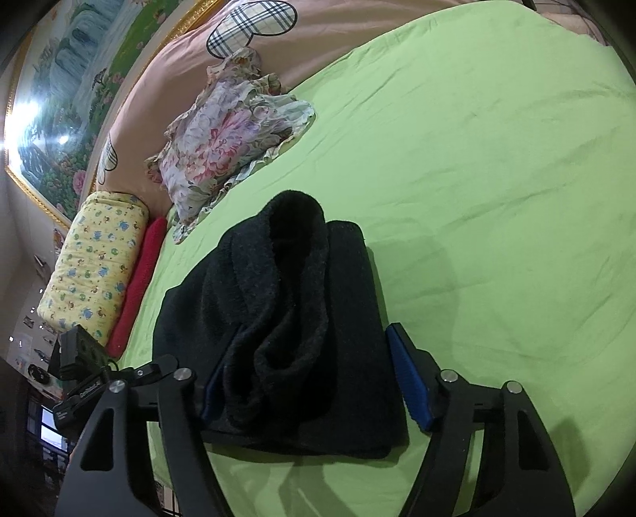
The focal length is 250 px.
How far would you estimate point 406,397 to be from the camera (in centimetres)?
8.1

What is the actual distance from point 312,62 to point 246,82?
14.8 cm

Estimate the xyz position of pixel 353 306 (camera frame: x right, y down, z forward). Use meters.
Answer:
(0.017, 0.020, 0.109)

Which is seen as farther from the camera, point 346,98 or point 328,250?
point 346,98

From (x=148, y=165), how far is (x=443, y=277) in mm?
781

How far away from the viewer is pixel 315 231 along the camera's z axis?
127 mm

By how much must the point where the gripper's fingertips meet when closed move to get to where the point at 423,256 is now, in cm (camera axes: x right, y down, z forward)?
(5.9, -4.0, 0.0)

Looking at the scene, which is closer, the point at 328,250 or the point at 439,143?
the point at 328,250

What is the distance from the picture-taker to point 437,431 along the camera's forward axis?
5.4 centimetres

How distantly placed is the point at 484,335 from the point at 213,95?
0.58 metres

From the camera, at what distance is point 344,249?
12.9 cm

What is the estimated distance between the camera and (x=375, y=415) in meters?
0.08

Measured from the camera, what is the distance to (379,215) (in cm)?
17.3

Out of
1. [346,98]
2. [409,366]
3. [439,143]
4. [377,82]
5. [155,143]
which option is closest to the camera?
[409,366]

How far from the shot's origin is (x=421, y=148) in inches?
7.09

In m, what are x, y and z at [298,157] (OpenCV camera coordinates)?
(-0.028, -0.162, 0.353)

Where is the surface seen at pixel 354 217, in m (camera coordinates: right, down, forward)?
(0.030, -0.036, 0.192)

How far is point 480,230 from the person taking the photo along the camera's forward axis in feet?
0.36

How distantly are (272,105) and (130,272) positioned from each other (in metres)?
0.63

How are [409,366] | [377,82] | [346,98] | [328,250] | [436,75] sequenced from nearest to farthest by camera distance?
[409,366], [328,250], [436,75], [377,82], [346,98]

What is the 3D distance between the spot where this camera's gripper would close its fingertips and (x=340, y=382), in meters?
0.04

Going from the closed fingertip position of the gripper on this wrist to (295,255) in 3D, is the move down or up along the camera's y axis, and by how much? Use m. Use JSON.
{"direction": "up", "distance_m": 0.040}

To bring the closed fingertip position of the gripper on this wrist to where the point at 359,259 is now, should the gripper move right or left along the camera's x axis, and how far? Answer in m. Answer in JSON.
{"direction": "right", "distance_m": 0.021}

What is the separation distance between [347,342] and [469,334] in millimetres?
56

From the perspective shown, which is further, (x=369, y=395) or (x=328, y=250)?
(x=328, y=250)

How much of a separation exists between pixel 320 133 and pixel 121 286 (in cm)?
67.9

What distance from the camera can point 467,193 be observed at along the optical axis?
128 millimetres
